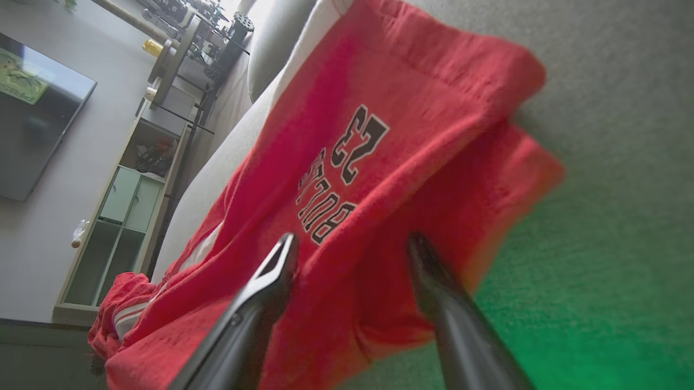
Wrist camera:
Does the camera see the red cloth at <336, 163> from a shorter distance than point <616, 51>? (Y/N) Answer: N
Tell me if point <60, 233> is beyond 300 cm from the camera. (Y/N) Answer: N
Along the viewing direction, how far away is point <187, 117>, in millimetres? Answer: 2458 mm
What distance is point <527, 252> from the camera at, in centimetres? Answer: 7.6 cm
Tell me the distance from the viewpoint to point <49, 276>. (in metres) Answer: 1.694 m
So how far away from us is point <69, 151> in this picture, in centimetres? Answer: 200.2 cm
